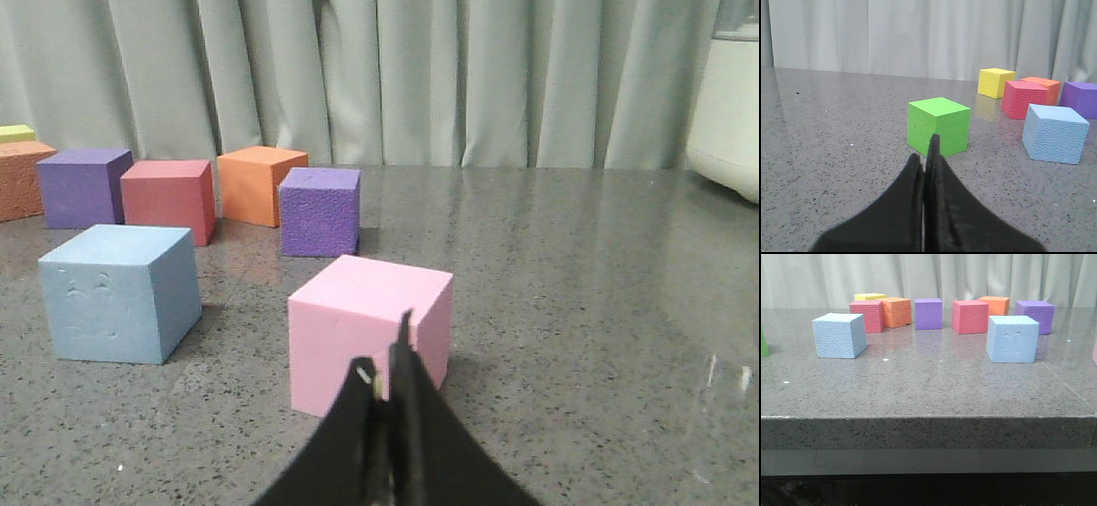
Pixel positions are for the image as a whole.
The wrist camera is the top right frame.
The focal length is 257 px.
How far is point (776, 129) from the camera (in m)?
0.383
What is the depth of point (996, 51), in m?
0.748
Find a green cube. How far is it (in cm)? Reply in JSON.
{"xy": [938, 126], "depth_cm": 30.8}
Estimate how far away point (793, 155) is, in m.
0.319
